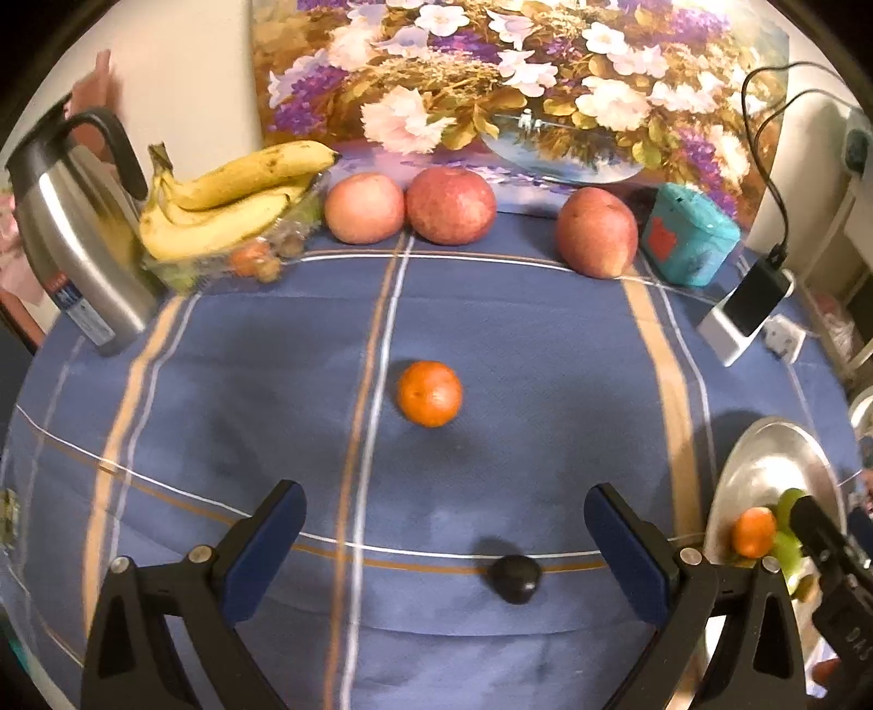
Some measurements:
Ranking the objects by how close they appear to the image's bottom edge, closest first, does the tangerine at (x=429, y=392) rank above the dark fruit at (x=514, y=579)?
no
Going from the bottom of the image toward the top, which do you get to later: the tangerine at (x=429, y=392) or the dark fruit at (x=514, y=579)?
the tangerine
